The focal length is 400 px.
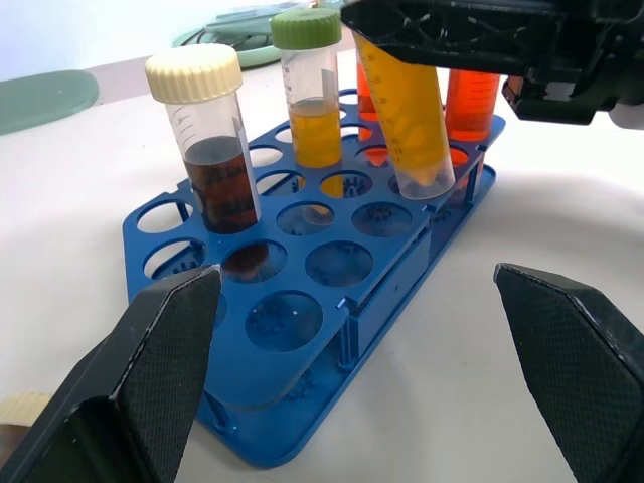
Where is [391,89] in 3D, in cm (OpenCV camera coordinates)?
(2.9, -6.5, 16.7)

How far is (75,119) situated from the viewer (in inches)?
16.85

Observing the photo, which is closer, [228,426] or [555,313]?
[555,313]

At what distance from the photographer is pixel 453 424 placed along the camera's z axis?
153 millimetres

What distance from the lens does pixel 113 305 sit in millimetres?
213

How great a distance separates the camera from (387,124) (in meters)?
0.181

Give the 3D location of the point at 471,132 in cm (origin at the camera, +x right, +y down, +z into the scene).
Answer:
(8.8, -6.6, 23.6)

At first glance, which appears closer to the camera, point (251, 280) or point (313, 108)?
point (251, 280)

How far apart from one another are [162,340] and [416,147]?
0.147m

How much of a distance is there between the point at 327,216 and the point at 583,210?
16.7 centimetres

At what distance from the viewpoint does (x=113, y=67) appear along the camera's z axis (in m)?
0.569

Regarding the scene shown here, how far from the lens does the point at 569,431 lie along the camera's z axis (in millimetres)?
74

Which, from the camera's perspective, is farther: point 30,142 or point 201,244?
point 30,142

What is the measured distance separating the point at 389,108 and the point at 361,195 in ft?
0.147

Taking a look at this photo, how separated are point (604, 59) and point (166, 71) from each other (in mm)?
144

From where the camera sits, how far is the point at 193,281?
8.4cm

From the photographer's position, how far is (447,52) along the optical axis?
0.136 metres
